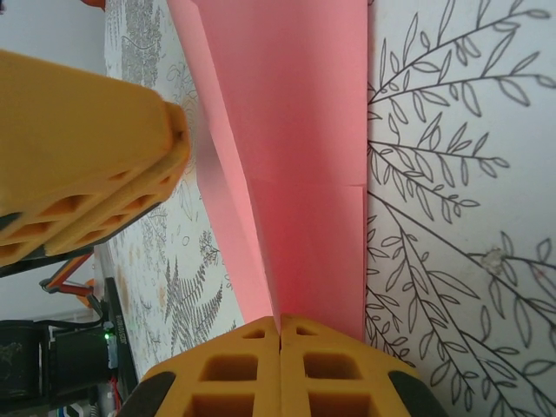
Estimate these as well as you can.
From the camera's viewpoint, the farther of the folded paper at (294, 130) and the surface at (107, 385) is the surface at (107, 385).
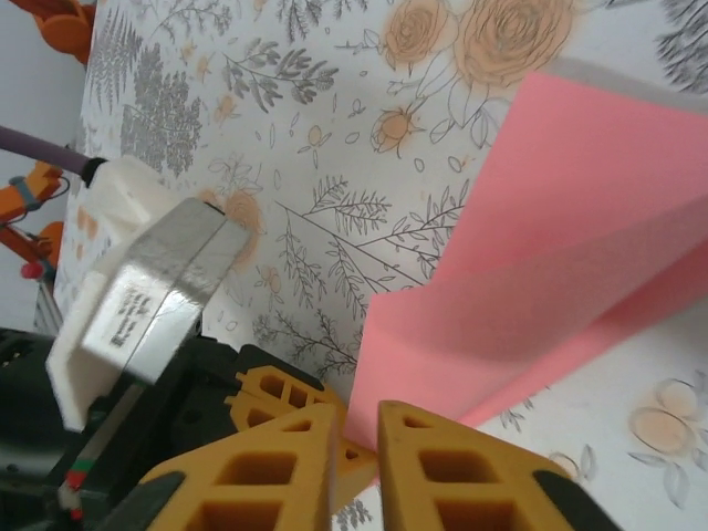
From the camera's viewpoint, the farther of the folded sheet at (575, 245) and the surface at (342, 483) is the surface at (342, 483).
